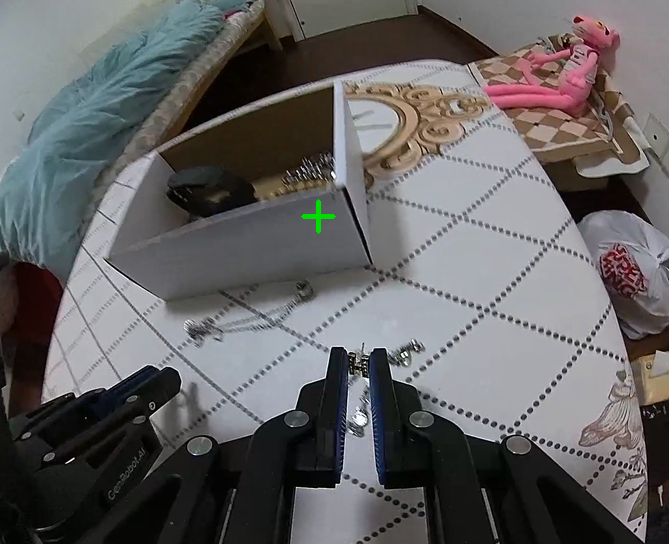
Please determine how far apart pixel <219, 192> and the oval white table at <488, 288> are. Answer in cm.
20.0 centimetres
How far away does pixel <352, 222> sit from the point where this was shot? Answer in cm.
16.1 centimetres
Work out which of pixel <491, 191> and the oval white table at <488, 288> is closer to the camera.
The oval white table at <488, 288>
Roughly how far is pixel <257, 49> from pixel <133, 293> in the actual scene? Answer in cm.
235.3 centimetres
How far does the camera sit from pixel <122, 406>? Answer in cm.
12.0 centimetres
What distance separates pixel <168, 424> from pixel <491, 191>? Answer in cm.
28.3 centimetres
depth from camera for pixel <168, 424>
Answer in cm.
18.1 centimetres
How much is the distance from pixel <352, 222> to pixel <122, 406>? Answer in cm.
15.3 centimetres
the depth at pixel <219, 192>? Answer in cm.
22.7 centimetres
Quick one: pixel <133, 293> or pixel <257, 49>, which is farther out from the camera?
Pixel <257, 49>
